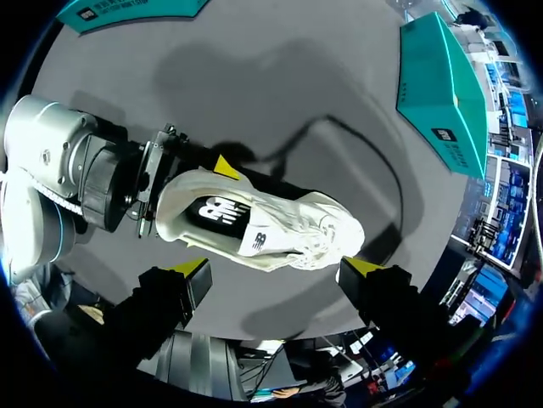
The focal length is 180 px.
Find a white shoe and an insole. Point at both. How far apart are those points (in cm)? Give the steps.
White shoe: pixel (306, 233), depth ~ 18.6 cm
Insole: pixel (217, 214), depth ~ 21.0 cm
Difference in the image plane ~ 10.5 cm
Depth difference = 21.0 - 18.6 = 2.4 cm
Total distance = sqrt(difference in the image plane**2 + depth difference**2) = sqrt(10.5**2 + 2.4**2) = 10.8 cm
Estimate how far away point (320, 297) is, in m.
0.345
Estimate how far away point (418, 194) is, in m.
0.343
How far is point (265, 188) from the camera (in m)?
0.259
